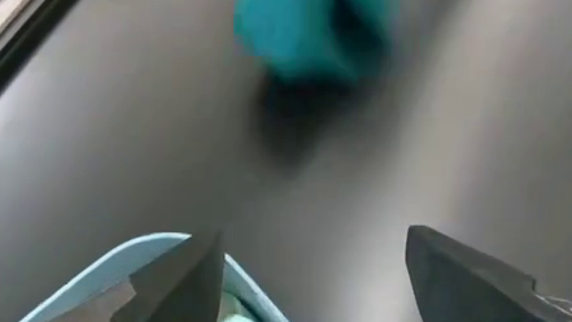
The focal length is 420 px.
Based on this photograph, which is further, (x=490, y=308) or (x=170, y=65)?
(x=170, y=65)

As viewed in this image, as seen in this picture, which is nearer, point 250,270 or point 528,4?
point 250,270

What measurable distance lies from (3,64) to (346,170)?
34.7 cm

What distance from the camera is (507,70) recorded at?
40.5 cm

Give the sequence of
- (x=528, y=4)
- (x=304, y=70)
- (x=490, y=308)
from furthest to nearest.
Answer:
(x=528, y=4) > (x=304, y=70) > (x=490, y=308)

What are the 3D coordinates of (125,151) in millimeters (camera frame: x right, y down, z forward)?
(-144, -9, 372)

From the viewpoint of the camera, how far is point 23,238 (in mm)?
342

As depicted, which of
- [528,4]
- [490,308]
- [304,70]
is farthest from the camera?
[528,4]

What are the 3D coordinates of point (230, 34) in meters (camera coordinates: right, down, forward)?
(-0.056, -0.126, 0.421)

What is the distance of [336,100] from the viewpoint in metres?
0.392

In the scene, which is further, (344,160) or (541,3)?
(541,3)

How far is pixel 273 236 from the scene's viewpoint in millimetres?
343

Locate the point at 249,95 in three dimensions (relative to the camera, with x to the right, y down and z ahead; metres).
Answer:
(-0.034, -0.061, 0.394)

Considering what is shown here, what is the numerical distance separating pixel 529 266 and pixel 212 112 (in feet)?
0.974

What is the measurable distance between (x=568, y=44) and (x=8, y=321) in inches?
22.00

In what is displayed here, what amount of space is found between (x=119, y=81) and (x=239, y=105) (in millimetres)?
119

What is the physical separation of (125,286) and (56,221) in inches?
12.75

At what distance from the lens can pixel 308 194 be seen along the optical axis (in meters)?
0.357

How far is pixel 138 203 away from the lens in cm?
35.4

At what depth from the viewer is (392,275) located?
331mm

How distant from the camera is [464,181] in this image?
14.23 inches

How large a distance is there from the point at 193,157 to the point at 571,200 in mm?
325

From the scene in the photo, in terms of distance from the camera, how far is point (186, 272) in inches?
3.01
